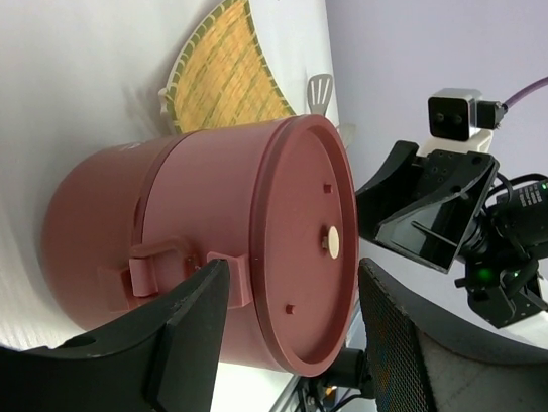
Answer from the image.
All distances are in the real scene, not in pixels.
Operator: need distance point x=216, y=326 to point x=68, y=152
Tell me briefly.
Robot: Somewhere around 20.1 cm.
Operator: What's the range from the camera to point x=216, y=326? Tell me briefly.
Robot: Depth: 12.7 cm.
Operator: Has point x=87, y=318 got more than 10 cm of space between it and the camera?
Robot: Yes
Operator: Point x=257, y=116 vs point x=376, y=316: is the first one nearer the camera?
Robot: No
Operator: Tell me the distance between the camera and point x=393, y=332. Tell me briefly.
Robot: Close to 9.4 cm.
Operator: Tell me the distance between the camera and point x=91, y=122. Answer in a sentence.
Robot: I'd estimate 28.7 cm.
